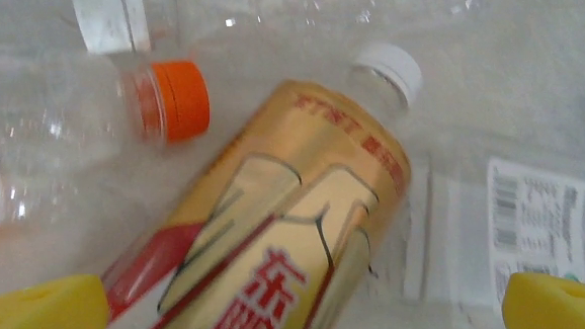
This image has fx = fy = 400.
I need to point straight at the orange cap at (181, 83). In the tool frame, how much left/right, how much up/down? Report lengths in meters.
Go 0.042m to the left and 0.031m up.
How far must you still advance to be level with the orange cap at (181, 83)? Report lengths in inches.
Around 2.6in to go.
